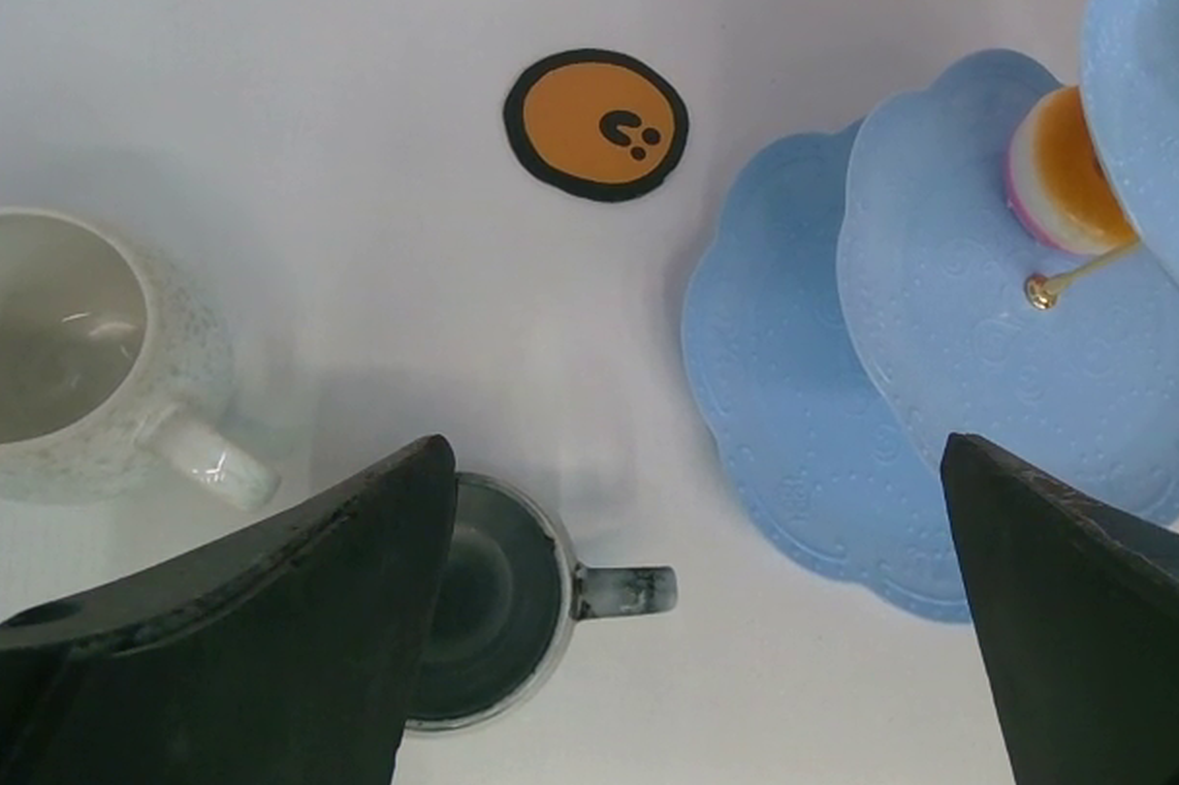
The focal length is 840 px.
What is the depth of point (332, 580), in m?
0.099
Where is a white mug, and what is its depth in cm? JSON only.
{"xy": [55, 344], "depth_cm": 31.0}
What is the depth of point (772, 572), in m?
0.385
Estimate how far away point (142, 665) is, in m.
0.066
